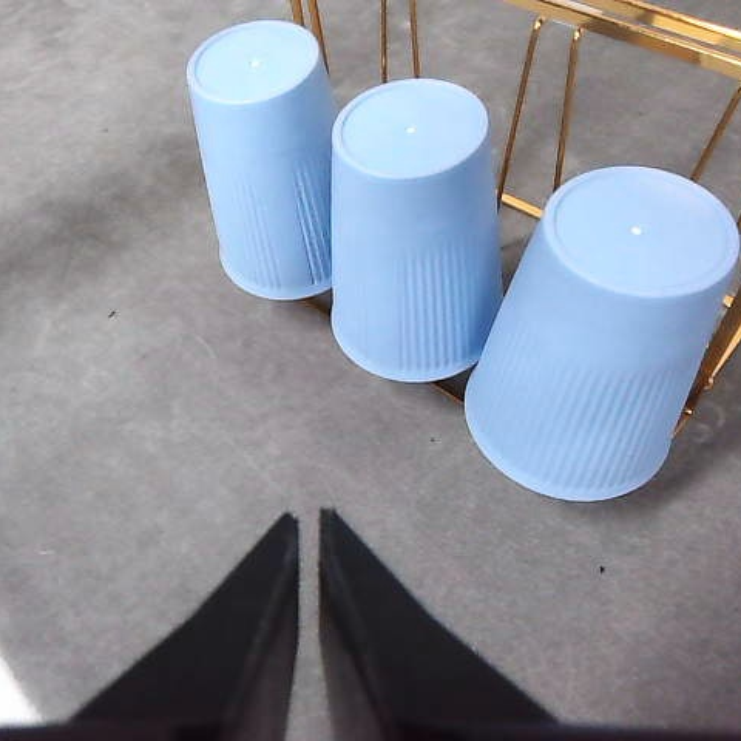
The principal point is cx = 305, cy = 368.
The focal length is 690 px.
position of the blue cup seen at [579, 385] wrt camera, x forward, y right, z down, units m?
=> (0.209, 0.082, 0.005)
